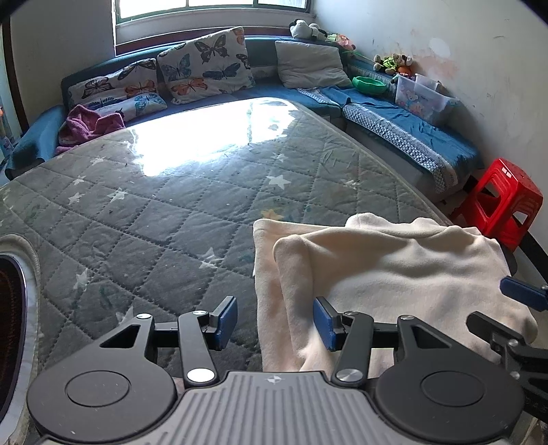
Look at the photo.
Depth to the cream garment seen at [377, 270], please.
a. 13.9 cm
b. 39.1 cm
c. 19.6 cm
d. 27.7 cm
c.
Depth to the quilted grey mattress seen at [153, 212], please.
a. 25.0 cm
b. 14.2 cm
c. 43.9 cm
a.
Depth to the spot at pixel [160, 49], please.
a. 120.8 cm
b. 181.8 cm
a.
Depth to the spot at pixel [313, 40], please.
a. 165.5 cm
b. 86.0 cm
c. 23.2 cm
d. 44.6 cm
a.
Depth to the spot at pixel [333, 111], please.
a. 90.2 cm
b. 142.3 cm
b.
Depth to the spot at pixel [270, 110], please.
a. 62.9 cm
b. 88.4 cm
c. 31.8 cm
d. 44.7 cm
d.
